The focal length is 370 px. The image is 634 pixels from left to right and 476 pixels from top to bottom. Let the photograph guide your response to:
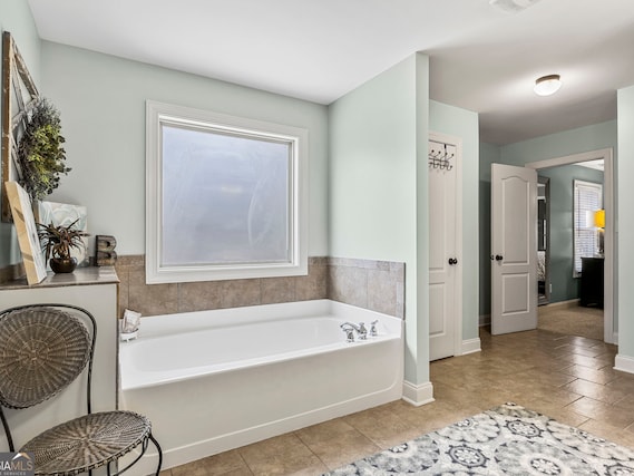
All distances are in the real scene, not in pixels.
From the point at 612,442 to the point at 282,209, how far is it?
116 inches

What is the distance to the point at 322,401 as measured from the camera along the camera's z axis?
94.7 inches

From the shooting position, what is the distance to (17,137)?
6.01ft

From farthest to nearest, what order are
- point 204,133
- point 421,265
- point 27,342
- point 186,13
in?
1. point 204,133
2. point 421,265
3. point 186,13
4. point 27,342

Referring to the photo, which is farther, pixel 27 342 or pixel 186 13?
pixel 186 13

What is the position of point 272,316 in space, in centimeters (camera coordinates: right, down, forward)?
(-41, 72, 338)

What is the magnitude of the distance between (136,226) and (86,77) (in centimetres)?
112

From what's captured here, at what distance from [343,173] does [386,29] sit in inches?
53.3

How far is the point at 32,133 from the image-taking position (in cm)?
190

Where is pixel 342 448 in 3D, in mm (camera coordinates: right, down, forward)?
(147, 1202, 2087)

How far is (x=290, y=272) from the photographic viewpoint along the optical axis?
11.6ft

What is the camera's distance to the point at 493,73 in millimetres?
3016

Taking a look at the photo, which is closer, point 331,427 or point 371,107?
point 331,427

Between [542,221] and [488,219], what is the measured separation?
5.64 feet

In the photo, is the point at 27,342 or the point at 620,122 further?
the point at 620,122

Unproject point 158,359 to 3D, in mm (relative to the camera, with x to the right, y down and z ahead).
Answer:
(-1165, 895, 2705)

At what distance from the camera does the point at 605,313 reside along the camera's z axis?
13.9 ft

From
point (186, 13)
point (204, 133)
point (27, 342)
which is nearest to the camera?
point (27, 342)

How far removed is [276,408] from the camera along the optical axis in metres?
2.24

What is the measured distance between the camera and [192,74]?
3030mm

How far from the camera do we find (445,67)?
9.66ft

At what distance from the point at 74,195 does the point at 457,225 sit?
11.1 feet

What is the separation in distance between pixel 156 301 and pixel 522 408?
2.80 meters
